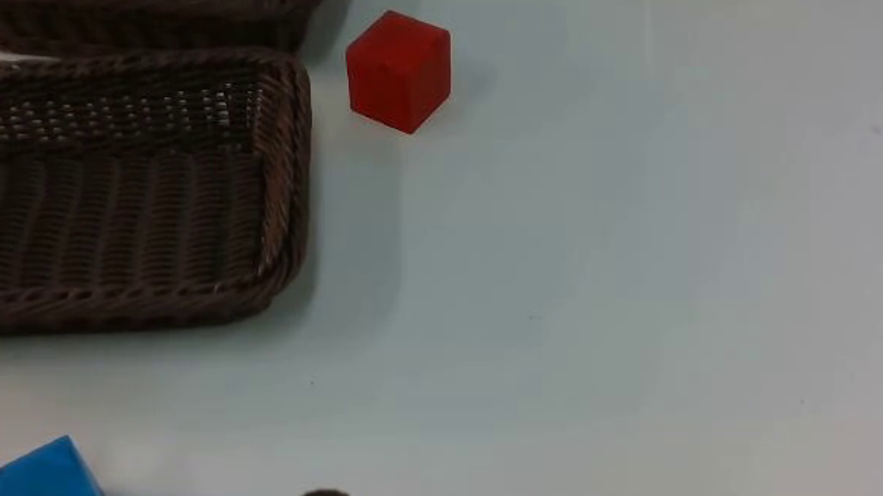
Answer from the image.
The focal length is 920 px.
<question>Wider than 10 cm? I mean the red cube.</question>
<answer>no</answer>
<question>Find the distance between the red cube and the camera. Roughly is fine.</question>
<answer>about 56 cm</answer>
